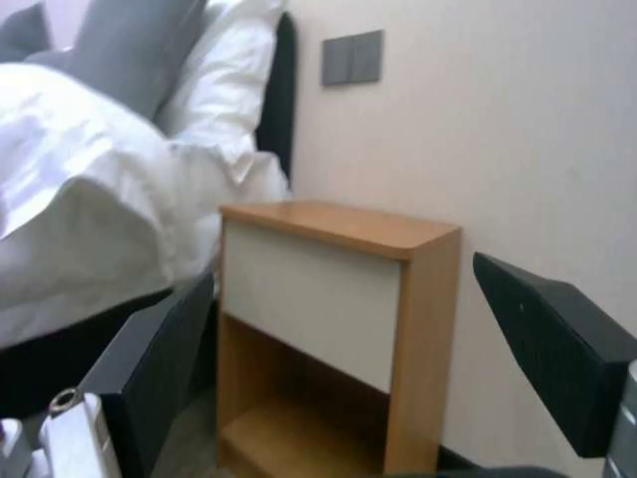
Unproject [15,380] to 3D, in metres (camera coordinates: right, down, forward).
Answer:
(-0.438, 0.150, 0.459)

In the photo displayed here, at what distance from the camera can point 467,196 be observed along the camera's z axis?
0.689 metres

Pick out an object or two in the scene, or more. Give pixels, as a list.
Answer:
- table (346, 228)

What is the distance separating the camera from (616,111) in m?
0.542

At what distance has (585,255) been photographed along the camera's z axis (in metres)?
0.580

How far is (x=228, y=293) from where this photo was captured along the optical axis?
25.58 inches

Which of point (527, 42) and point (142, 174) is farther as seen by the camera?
point (527, 42)

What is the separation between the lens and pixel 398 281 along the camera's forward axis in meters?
0.442

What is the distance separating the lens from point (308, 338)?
54.0 cm

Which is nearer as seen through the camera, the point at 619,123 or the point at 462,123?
the point at 619,123

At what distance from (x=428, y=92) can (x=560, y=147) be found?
268mm

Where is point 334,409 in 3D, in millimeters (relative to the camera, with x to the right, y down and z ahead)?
(36, 313, 795)

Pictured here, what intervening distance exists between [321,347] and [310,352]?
2.4 cm

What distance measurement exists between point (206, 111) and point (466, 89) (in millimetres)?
589

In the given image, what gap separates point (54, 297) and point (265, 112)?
0.600 m

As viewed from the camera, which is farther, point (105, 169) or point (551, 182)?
point (551, 182)

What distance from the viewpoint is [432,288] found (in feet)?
1.734

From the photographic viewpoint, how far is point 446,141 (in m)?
0.705
